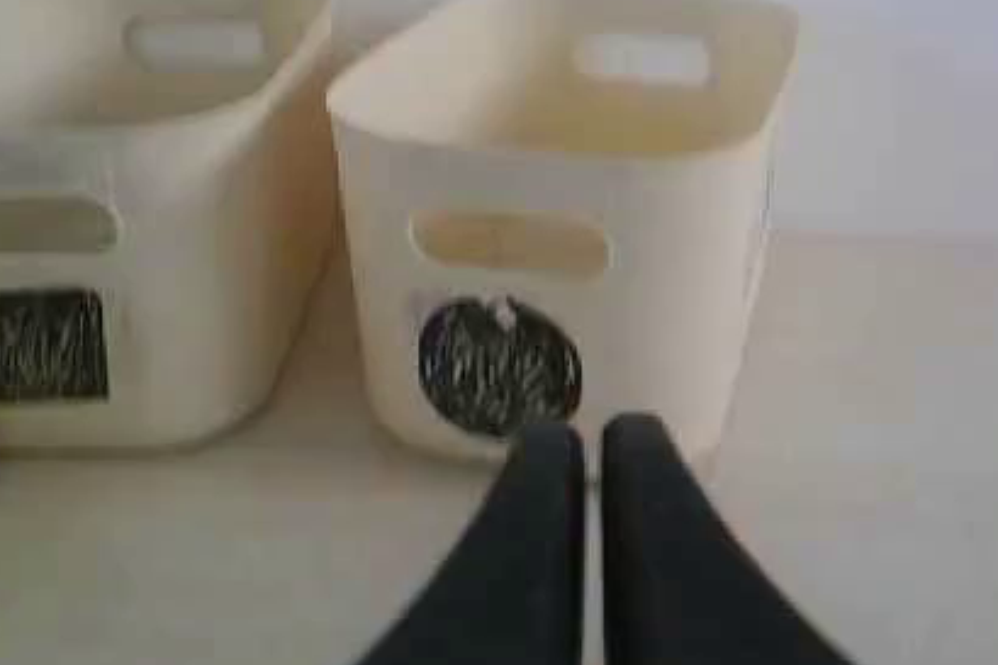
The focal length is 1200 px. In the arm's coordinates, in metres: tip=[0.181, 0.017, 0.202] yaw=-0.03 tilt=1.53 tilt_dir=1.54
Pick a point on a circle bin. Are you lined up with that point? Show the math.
Circle bin: at (553, 208)
Where the gripper would land, going straight down: below the image
Error right in the image ≈ -0.011 m
Error up in the image ≈ 0.302 m
Image right, in the arm's axes = (cos(yaw), sin(yaw)) = (cos(-0.03), sin(-0.03)) = (1.000, -0.030)
Image up, in the arm's axes = (-sin(yaw), cos(yaw)) = (0.030, 1.000)
Move = error right · image right + error up · image up = -0.011 · (1.000, -0.030) + 0.302 · (0.030, 1.000) = (-0.002, 0.302) m
New position = tip + move = (0.181, 0.017) + (-0.002, 0.302) = (0.179, 0.319) m
Length of the move = √((-0.002)² + 0.302²) = 0.302 m
Lined up (within 0.02 m)? 0.302 ≥ 0.02, so no
